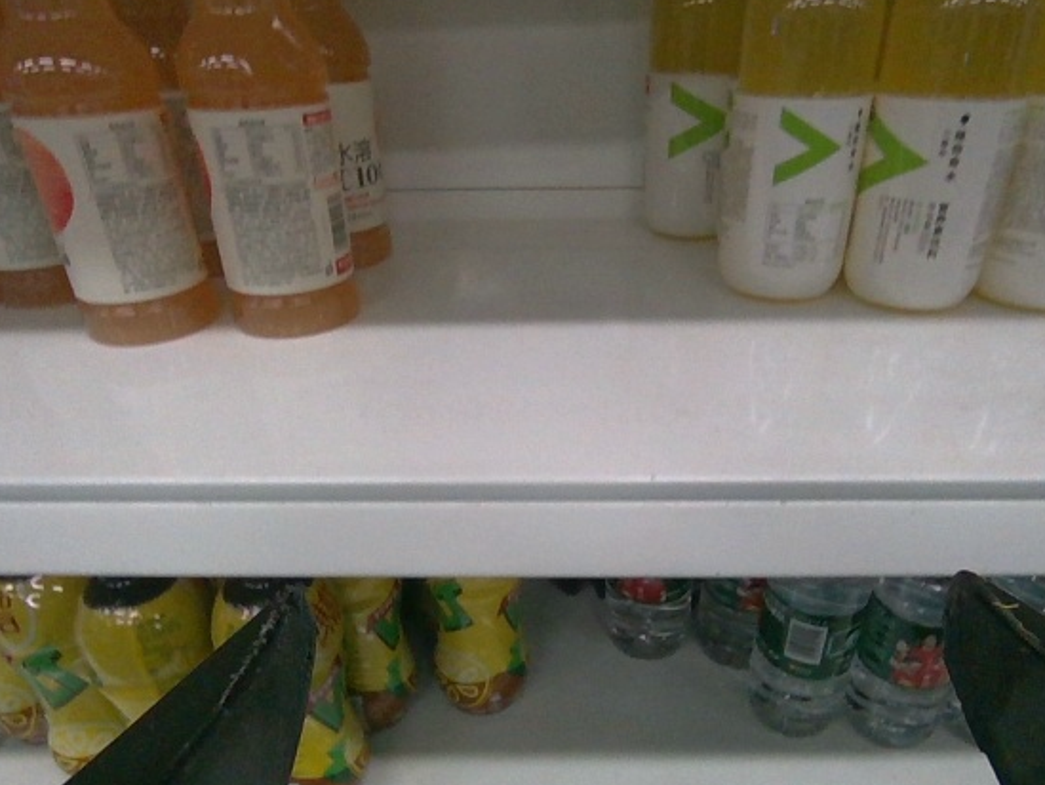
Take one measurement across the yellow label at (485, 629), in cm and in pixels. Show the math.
Actual size ≈ 5.1 cm
Edge pixels: (438, 633), (516, 627)
Size in the image = √((516 - 438)² + (633 - 627)²) = 78 px
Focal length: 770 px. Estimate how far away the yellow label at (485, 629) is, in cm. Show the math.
Distance = focal length · actual size / size in the image = 770 · 5.1 / 78 = 50.3 cm
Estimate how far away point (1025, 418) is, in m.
0.30
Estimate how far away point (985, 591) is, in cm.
9.3
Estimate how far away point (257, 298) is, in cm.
36.3
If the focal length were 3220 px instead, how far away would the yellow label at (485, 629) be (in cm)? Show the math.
Distance = focal length · actual size / size in the image = 3220 · 5.1 / 78 = 210.5 cm
